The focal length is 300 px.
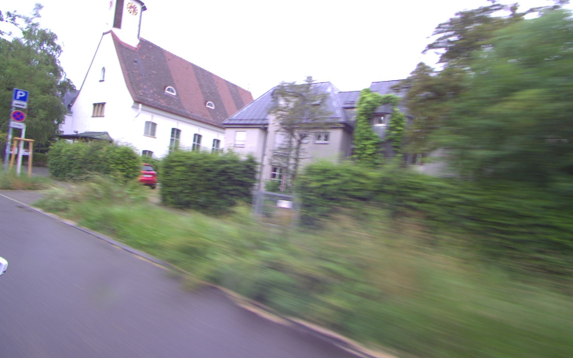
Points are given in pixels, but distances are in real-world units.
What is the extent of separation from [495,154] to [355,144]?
1244cm

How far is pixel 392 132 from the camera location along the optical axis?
16992 millimetres

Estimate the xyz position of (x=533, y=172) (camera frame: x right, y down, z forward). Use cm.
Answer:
(525, -13, 631)

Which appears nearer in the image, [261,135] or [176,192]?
[176,192]

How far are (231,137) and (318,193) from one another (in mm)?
18501

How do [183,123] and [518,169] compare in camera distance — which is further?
[183,123]

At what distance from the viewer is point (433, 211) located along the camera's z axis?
253 inches

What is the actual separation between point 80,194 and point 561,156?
37.5ft

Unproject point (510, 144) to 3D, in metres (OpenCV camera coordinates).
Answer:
(4.49, -0.66, 5.98)

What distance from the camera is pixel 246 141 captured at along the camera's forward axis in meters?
24.1

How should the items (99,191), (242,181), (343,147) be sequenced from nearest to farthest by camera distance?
(99,191) → (242,181) → (343,147)

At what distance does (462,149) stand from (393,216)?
6.88ft

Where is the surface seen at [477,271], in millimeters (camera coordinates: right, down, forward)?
(4254, 1978, 6558)

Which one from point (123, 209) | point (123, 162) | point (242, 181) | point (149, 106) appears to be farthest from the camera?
point (149, 106)

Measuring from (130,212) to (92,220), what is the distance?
2.67 feet

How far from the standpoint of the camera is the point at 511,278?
248 inches

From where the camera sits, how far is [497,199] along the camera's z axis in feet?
19.2

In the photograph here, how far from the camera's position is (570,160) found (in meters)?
5.46

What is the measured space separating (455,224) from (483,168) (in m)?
1.31

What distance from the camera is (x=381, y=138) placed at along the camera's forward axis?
17363 millimetres

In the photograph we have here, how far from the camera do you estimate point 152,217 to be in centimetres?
706

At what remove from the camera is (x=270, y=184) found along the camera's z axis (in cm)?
1948
